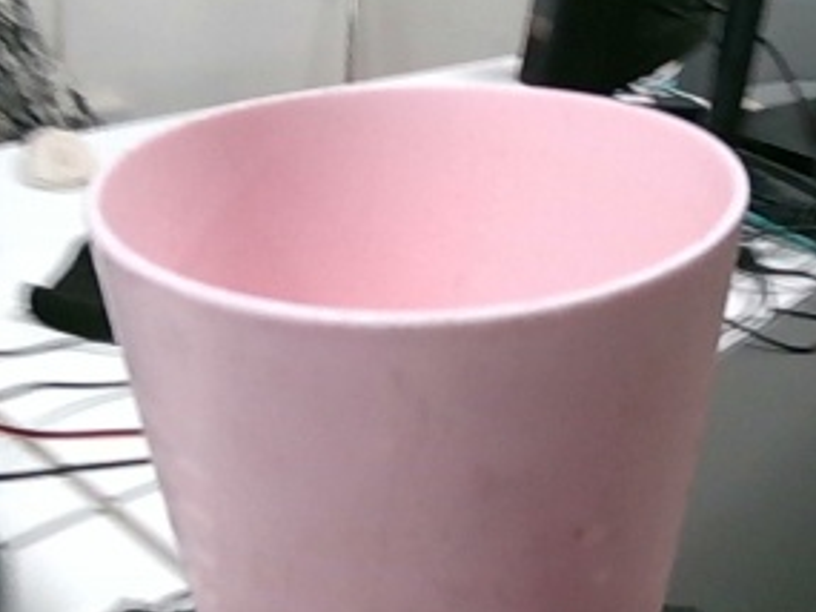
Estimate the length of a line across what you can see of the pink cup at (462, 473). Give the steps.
True span: about 5.7 cm
Edges: (140, 414), (683, 514)
Span in pixels = sqrt((683 - 140)^2 + (514 - 414)^2) = 552 px
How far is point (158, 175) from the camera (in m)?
0.126
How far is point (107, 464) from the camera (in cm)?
66.7
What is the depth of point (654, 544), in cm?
11.9
